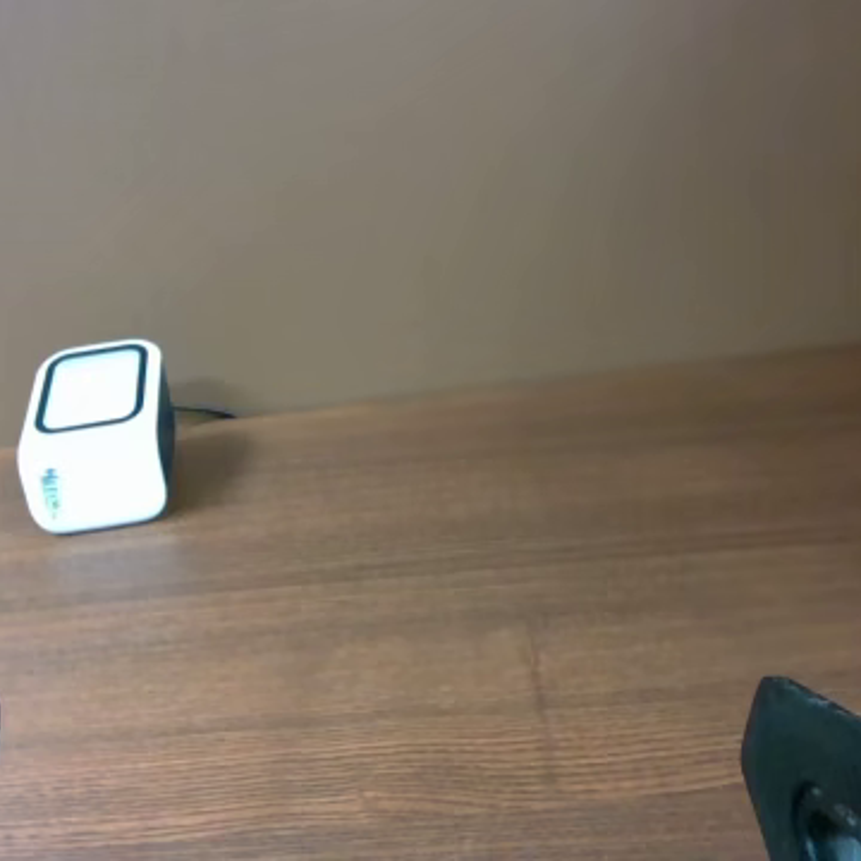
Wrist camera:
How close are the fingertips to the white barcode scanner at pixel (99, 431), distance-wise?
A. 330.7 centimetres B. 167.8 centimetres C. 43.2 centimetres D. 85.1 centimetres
C

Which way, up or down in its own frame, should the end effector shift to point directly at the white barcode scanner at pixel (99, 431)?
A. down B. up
A

